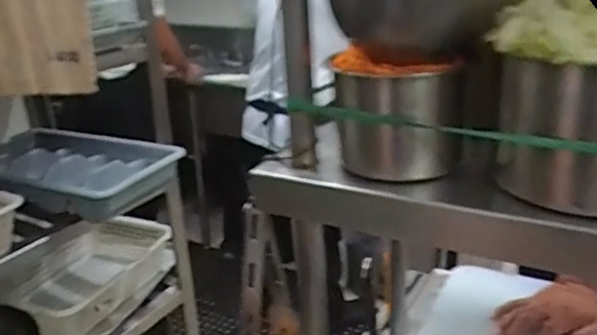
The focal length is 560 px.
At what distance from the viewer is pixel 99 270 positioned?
64.64 inches

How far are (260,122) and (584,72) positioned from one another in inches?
66.92

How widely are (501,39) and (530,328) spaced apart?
23.07 inches

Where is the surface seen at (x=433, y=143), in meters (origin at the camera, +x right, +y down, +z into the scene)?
(0.105, -0.019, 0.434)

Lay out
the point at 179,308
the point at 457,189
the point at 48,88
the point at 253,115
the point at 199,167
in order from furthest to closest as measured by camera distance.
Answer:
the point at 199,167
the point at 253,115
the point at 179,308
the point at 48,88
the point at 457,189

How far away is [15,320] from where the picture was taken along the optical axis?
123.3 cm

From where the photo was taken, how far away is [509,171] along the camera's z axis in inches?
16.27

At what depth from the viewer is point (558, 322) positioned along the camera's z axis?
0.81m

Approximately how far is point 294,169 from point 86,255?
4.236 ft

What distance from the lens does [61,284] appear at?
1.54m

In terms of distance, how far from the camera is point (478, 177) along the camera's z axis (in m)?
0.44

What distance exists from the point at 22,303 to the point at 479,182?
4.034 ft

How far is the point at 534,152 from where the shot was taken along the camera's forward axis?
0.39 m

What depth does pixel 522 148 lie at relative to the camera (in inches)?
15.47

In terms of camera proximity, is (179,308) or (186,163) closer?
(179,308)

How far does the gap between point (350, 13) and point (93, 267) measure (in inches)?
56.31

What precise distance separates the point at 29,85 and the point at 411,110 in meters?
0.67

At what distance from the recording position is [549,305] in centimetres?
83.5

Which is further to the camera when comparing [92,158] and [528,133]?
[92,158]

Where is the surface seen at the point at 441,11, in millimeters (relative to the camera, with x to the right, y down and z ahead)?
(100, -109, 390)

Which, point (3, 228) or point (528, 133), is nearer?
point (528, 133)

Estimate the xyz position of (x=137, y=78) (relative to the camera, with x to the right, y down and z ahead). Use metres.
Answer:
(-0.554, -0.309, 1.929)

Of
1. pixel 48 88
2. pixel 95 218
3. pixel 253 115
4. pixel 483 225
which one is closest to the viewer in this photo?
pixel 48 88
